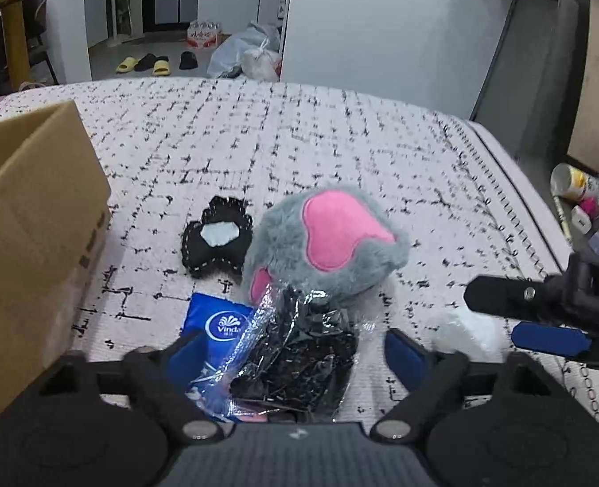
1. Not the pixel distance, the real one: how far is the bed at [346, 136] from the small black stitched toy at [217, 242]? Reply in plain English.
The distance of the bed at [346, 136] from the small black stitched toy at [217, 242] is about 228 mm.
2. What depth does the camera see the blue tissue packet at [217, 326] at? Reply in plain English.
The photo places the blue tissue packet at [217, 326] at a depth of 161 mm.
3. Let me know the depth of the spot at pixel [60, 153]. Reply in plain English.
Along the camera's viewing axis, the spot at pixel [60, 153] is 137 mm out.
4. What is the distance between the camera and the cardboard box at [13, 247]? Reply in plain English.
The camera sees the cardboard box at [13, 247] at a depth of 102 mm.
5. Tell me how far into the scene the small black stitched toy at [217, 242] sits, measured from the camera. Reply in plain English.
Seen from the camera, the small black stitched toy at [217, 242] lies at a depth of 207 mm.
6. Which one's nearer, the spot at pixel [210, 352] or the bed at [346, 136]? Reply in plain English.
Of the spot at pixel [210, 352] and the bed at [346, 136], nearest the camera position is the spot at pixel [210, 352].
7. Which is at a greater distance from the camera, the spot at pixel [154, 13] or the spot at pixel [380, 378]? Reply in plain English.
Out of the spot at pixel [154, 13] and the spot at pixel [380, 378], the one further from the camera is the spot at pixel [154, 13].
